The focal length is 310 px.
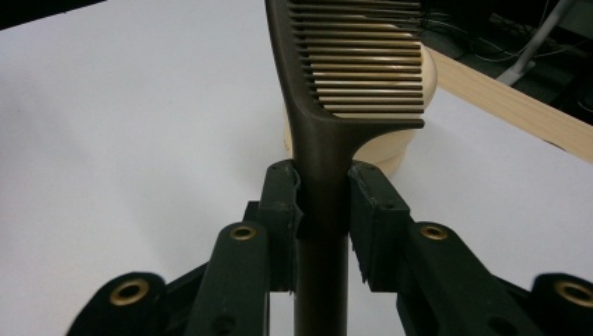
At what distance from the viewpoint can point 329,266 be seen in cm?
9.4

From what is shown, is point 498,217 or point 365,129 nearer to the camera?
point 365,129

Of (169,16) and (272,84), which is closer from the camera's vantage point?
(272,84)

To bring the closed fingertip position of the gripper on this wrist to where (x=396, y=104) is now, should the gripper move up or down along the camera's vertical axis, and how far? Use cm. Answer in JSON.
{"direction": "up", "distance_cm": 2.5}

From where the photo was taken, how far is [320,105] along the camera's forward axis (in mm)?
90

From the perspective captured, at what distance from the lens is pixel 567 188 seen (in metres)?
0.252

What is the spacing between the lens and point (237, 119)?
0.294m

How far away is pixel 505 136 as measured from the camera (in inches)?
11.26

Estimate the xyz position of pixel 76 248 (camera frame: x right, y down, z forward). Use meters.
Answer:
(-0.156, 0.057, 0.214)

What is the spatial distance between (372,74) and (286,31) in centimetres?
2.9

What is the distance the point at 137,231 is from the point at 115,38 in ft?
0.917

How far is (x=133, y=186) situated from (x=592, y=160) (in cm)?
42.5

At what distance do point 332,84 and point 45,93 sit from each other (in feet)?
1.156

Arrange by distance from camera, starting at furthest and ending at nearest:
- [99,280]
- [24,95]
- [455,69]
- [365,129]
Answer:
[455,69], [24,95], [99,280], [365,129]

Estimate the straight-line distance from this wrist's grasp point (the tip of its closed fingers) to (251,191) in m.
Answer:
0.141

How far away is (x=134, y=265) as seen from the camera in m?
0.208

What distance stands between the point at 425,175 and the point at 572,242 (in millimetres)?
112

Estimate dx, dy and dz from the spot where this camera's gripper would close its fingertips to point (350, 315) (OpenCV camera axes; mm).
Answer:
(26, 87, 79)

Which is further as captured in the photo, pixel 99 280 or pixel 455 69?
pixel 455 69

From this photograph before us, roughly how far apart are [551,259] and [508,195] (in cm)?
5.4

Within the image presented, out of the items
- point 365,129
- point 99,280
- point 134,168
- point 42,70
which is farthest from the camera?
point 42,70

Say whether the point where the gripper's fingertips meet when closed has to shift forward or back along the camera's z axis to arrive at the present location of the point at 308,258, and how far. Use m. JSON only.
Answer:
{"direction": "back", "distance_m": 0.018}

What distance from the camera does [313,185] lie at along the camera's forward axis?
0.302 feet

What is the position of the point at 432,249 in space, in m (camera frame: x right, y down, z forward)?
(0.029, 0.017, 0.063)

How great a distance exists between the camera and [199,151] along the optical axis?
269 millimetres

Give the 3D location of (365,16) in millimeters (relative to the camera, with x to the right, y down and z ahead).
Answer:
(21, -45, 91)

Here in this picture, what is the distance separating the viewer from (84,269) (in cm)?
20.5
